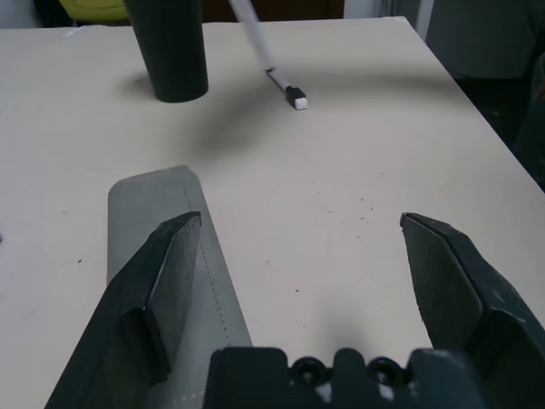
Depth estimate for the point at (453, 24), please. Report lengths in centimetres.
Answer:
Roughly 170.9 centimetres
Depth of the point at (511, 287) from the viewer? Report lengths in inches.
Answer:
Roughly 3.2 inches
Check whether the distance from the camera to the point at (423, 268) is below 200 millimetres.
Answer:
Yep
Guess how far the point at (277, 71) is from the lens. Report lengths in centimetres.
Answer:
Roughly 43.0 centimetres
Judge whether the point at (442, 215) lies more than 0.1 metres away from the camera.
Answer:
Yep
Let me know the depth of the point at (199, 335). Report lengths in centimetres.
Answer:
Roughly 14.9 centimetres
